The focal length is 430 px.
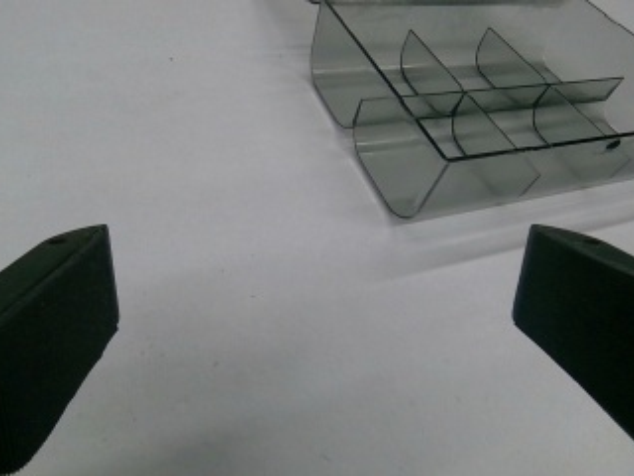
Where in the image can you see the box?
(504, 110)

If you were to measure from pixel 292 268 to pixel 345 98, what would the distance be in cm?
9.6

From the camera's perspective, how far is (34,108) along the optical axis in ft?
0.631

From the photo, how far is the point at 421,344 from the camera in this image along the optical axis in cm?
16.4

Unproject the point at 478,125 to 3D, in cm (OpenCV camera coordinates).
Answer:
(9.0, -6.3, 24.7)

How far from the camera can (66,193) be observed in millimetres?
170

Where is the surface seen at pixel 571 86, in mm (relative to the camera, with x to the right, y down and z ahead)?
(145, -87, 255)

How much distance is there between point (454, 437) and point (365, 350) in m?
0.040

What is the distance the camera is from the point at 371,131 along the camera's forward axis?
0.200m

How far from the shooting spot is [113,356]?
0.138 meters

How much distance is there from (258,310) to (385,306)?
0.163 ft

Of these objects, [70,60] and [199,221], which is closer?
[199,221]

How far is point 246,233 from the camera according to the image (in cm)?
17.7

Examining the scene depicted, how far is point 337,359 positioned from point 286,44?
202 mm

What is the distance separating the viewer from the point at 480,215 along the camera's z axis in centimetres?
21.1

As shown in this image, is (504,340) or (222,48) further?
(222,48)

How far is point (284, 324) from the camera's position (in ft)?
0.514

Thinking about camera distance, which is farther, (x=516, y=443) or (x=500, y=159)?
(x=500, y=159)
